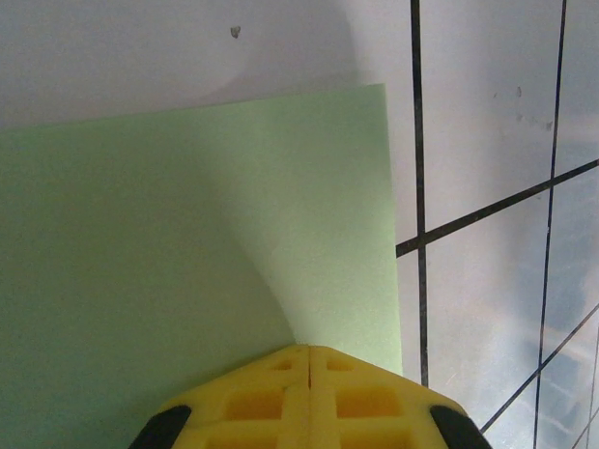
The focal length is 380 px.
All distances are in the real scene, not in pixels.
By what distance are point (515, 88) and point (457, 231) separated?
0.060 m

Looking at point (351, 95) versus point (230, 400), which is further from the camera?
point (351, 95)

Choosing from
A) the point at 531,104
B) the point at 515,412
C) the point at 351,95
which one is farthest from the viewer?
the point at 515,412

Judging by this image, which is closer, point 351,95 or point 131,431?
point 131,431

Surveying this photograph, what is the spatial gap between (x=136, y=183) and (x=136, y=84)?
16 mm

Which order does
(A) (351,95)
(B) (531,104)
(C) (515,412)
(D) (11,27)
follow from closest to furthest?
(D) (11,27)
(A) (351,95)
(B) (531,104)
(C) (515,412)

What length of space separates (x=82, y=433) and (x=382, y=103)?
94 millimetres

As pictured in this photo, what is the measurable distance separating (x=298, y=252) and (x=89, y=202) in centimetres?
4.3

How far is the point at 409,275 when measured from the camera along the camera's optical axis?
0.117 meters

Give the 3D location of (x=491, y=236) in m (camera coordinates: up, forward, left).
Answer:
(-0.004, 0.146, -0.073)

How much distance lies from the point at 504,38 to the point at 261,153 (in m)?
0.108

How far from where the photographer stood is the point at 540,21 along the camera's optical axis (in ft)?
0.477

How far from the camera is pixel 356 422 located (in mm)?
60

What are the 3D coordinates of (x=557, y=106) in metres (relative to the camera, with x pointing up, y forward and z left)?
(0.052, 0.166, -0.113)

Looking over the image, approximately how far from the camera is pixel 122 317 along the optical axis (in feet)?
0.211

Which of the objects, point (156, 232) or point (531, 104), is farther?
point (531, 104)

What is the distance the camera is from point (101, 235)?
0.060m

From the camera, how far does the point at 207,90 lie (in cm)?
7.0

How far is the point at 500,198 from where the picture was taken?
146mm

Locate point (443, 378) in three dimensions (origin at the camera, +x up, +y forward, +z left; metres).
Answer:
(-0.057, 0.140, -0.053)

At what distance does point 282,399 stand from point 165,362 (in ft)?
0.074

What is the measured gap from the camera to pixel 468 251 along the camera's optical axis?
136 millimetres

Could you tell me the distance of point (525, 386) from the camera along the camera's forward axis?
0.192 metres
